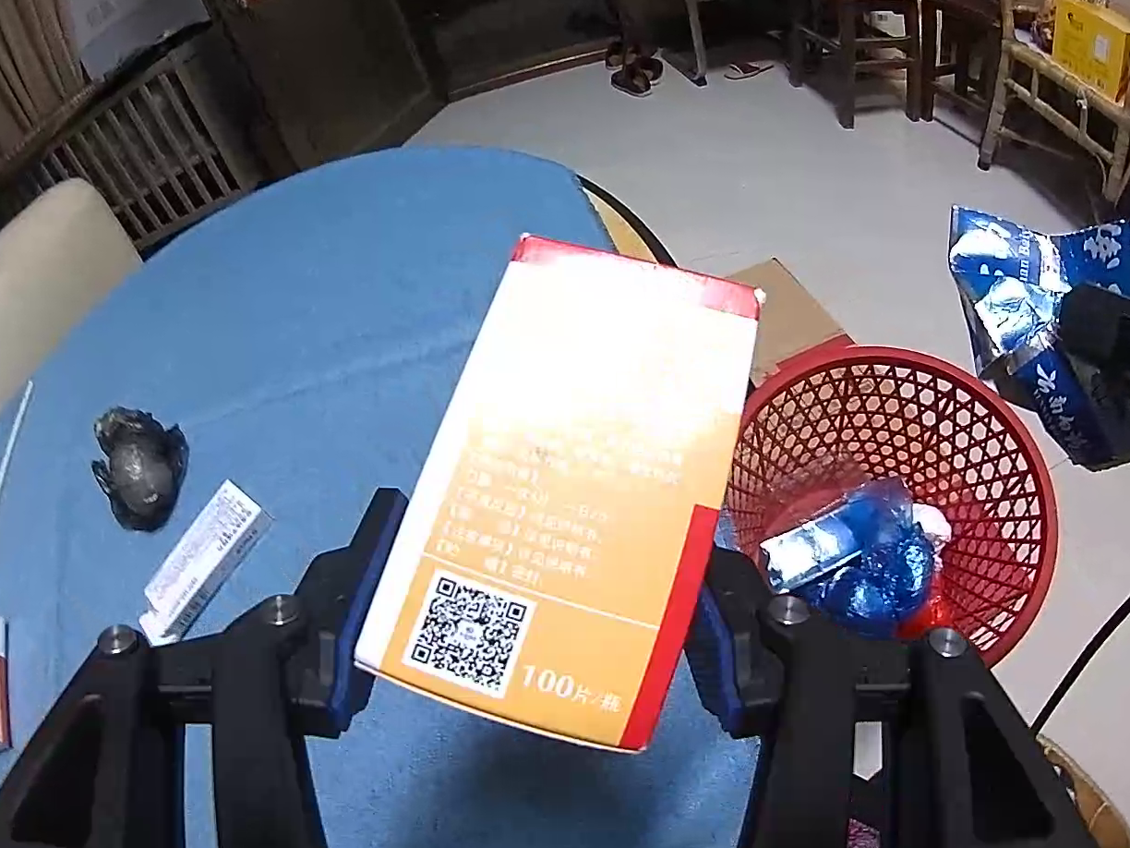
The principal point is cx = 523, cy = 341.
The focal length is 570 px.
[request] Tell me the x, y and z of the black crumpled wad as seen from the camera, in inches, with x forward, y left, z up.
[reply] (13.0, 10.8, -3.1)
